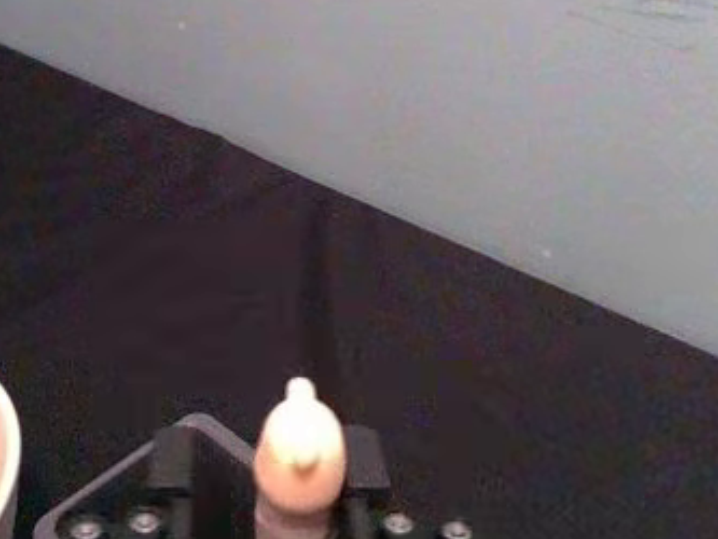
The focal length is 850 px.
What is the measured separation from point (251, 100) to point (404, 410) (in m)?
0.264

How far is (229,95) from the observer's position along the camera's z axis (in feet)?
1.899

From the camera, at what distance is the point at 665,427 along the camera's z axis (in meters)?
0.392

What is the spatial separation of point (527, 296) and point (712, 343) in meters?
0.087

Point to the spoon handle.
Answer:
(290, 531)

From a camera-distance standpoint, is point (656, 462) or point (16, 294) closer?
point (656, 462)

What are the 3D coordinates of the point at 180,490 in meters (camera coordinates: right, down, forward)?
(-0.030, 0.037, 0.142)

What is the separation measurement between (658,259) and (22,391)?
31.1 centimetres

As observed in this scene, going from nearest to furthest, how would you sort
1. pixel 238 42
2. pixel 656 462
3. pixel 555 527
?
pixel 555 527 < pixel 656 462 < pixel 238 42

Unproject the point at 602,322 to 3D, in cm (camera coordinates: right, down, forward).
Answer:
(11.8, 2.5, 44.6)

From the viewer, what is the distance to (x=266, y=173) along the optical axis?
553 millimetres

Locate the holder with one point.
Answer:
(95, 499)

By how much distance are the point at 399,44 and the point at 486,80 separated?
0.181ft

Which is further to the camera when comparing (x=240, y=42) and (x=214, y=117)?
(x=214, y=117)

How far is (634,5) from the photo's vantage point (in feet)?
1.260

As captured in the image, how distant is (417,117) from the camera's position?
0.487 metres

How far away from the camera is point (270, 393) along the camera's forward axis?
39.4 centimetres

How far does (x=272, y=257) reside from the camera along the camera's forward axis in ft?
1.570

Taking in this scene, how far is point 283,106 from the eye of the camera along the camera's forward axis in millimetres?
549
